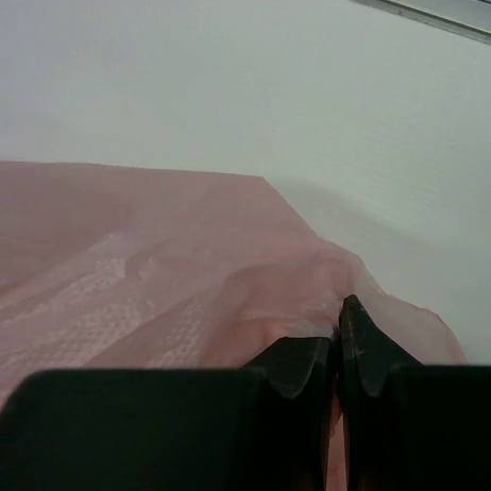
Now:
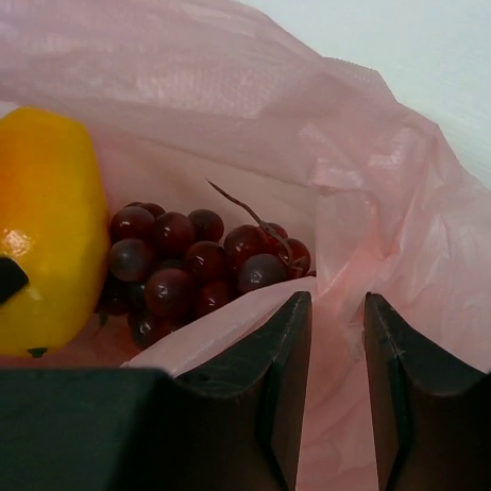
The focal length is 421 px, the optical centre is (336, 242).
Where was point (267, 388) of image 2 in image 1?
on the gripper
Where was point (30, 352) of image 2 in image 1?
out of view
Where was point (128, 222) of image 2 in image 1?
out of view
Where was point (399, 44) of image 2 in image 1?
[289, 119]
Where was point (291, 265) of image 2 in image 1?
moved
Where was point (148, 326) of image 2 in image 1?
out of view
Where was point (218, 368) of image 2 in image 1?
on the gripper
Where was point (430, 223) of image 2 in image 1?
hidden
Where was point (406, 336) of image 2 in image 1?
on the gripper
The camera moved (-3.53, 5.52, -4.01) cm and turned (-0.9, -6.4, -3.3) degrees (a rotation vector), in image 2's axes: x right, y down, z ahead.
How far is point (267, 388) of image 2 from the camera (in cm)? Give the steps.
Match in image 1: it moves with the camera, so can't triangulate
Depth ≈ 6.9 cm
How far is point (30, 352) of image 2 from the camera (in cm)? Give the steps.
Match in image 1: out of view, so can't triangulate
Depth ≈ 17.1 cm
